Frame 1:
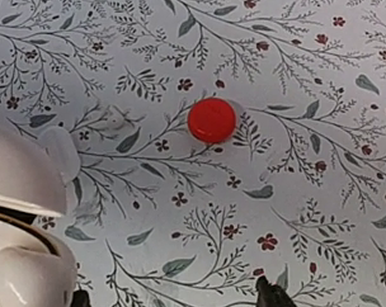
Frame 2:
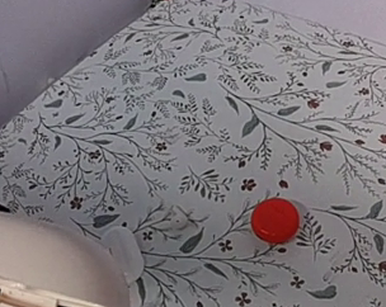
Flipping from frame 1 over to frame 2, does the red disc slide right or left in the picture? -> right
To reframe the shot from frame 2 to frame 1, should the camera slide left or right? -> right
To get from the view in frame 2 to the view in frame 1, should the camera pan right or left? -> right
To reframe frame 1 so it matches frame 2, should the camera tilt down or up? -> up
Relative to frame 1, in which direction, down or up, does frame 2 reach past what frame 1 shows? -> up
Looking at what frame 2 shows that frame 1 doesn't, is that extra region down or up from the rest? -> up
